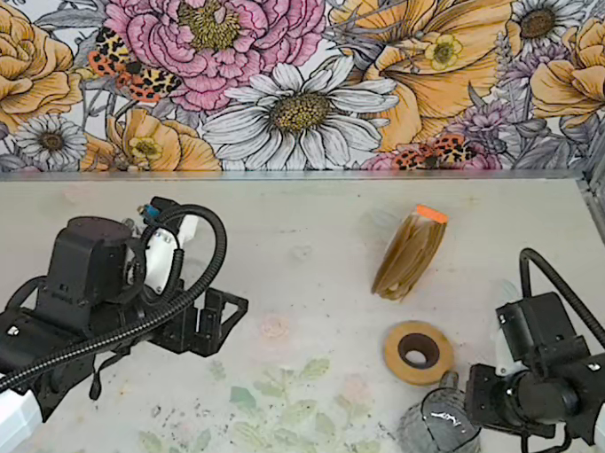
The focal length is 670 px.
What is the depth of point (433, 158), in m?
1.273
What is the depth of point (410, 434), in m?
0.882
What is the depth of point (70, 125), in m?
1.206
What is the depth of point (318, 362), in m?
0.997
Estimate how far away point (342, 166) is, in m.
1.289
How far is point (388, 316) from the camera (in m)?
1.072
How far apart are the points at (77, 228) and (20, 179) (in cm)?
77.9
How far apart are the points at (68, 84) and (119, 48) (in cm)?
11.9
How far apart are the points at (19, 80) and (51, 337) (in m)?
0.728
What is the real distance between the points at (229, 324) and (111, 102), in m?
0.608
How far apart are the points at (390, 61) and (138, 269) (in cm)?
62.2
